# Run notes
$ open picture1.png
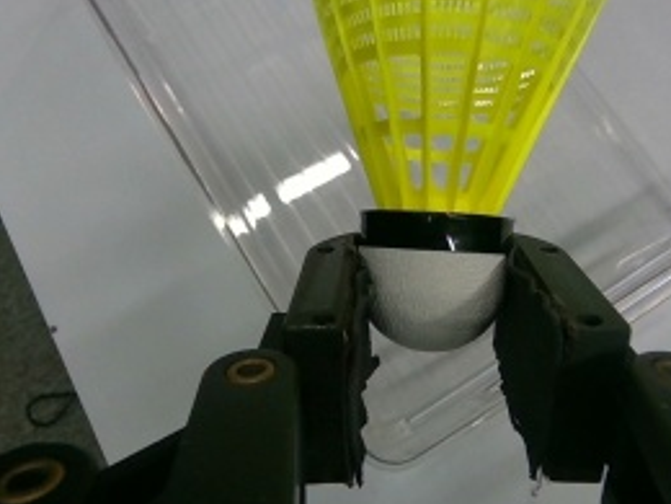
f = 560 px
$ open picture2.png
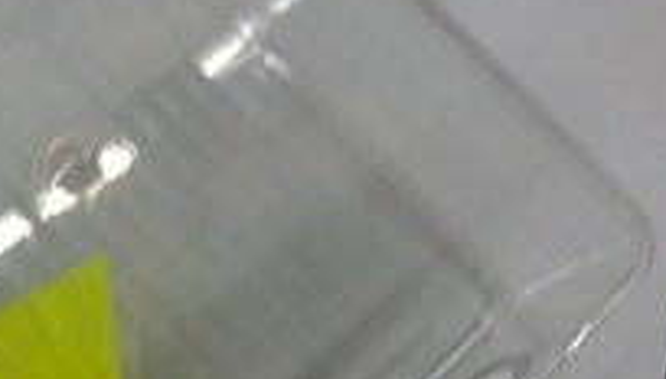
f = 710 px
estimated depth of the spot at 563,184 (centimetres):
24
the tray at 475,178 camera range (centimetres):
24
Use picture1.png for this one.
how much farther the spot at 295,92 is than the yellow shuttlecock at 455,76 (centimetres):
15
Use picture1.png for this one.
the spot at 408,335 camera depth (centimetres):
10
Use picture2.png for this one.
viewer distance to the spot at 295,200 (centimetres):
23
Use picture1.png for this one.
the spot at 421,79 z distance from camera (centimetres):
9
